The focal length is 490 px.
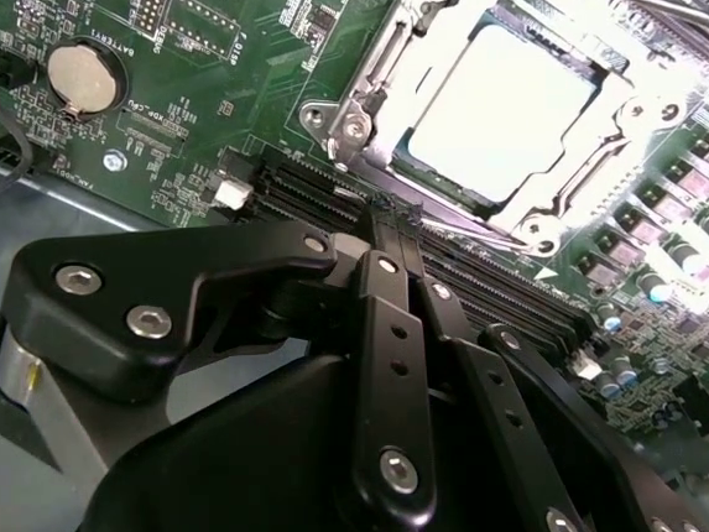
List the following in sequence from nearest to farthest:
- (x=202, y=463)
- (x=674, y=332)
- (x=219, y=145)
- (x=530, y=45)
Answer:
1. (x=202, y=463)
2. (x=530, y=45)
3. (x=219, y=145)
4. (x=674, y=332)

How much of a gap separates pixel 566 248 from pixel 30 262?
165 mm

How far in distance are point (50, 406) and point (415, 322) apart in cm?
6.4

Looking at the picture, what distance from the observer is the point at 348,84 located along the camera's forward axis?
14.9cm

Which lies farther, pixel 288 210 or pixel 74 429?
pixel 288 210

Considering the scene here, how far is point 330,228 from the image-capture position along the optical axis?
0.174 metres

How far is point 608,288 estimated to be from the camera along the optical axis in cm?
18.7

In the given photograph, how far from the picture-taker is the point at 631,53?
0.140 metres

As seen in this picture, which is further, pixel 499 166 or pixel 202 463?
pixel 499 166

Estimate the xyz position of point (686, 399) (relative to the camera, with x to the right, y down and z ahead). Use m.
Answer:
(0.142, 0.057, 0.211)

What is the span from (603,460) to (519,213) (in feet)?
0.301

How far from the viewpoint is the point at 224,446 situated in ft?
0.208

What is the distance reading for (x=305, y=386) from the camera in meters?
0.079

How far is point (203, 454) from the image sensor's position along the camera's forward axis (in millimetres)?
61

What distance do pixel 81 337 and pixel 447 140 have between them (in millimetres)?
116

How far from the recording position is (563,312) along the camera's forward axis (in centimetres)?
19.1

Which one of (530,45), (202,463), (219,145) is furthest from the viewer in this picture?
(219,145)

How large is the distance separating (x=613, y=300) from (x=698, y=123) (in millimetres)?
70

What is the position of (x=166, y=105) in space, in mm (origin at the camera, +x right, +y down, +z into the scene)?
(-59, -51, 153)

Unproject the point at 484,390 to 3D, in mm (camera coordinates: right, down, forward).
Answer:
(23, 22, 87)

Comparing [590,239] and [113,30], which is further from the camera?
[590,239]

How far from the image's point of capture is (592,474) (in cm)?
9.0

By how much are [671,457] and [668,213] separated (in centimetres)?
12.5
